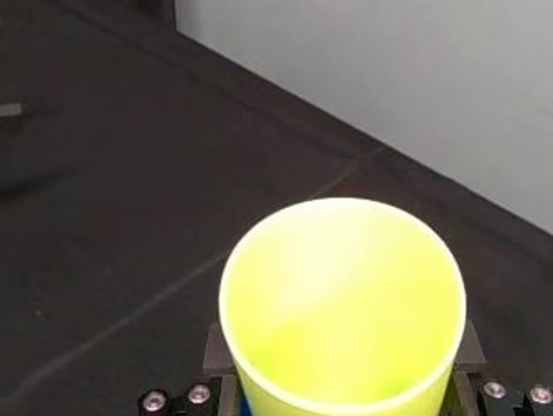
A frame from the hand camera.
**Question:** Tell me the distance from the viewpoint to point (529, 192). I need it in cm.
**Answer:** 76.9 cm.

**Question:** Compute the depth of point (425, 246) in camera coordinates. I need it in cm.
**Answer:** 16.9 cm.

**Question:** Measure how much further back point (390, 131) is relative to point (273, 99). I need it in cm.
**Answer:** 29.6 cm.

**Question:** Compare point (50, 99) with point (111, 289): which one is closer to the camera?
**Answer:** Point (111, 289).

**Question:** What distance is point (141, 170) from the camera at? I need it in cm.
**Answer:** 49.8 cm.

